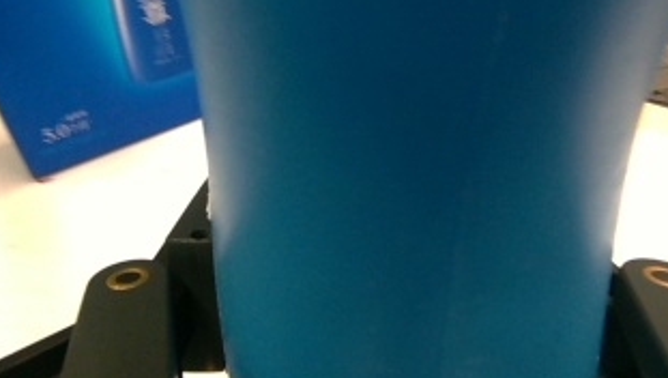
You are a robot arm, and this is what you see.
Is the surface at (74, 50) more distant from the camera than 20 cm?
Yes
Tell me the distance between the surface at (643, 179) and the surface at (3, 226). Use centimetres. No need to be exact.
~41 cm
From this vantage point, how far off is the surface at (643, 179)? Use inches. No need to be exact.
~11 in
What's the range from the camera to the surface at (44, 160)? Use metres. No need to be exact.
~0.34 m
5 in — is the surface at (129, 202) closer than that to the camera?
No
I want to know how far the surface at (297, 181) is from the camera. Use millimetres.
~52 mm
